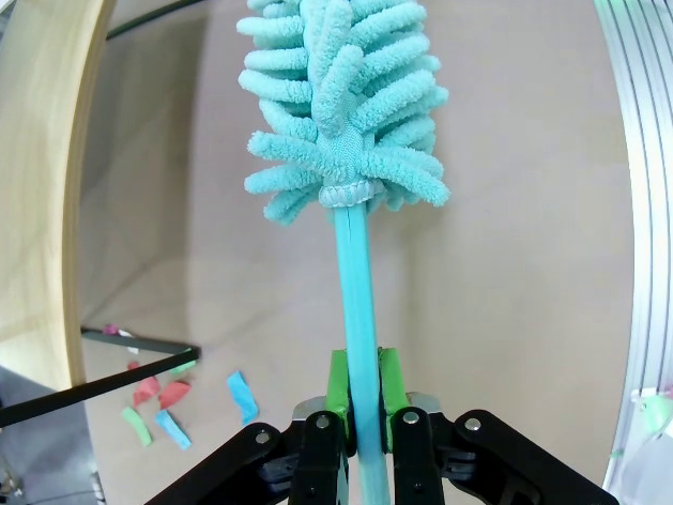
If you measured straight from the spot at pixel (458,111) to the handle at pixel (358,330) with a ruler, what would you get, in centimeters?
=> 25.5 centimetres
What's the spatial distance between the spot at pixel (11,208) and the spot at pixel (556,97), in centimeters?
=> 45.7 centimetres
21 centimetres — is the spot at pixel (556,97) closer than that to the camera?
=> no
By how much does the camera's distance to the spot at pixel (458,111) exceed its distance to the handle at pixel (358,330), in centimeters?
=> 19.0 centimetres
